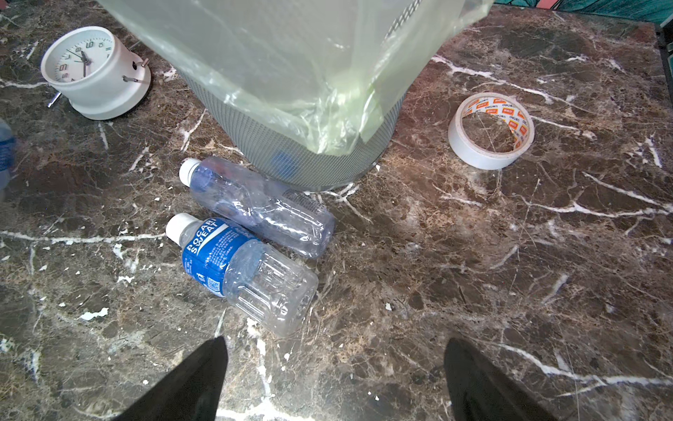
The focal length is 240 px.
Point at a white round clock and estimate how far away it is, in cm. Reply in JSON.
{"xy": [101, 75], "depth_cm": 30.6}
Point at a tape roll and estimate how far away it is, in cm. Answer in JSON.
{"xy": [489, 102], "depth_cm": 30.6}
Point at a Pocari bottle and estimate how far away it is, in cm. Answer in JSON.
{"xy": [244, 271], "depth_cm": 20.8}
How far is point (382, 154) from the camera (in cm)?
30.8
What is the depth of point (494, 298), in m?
0.25
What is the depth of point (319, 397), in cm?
22.9
